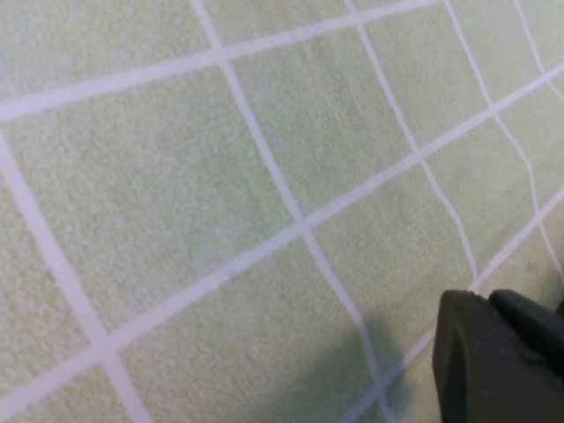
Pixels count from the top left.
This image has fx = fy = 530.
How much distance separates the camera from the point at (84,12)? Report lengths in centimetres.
9.3 cm.
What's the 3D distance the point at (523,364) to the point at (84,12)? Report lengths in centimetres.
9.1 cm.
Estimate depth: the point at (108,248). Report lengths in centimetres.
8.6 cm.
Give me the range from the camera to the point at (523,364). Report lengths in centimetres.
7.9 cm.
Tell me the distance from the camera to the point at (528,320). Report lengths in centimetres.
9.4 cm.
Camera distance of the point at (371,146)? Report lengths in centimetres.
13.0 cm.
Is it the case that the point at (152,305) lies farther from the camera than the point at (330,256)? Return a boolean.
False
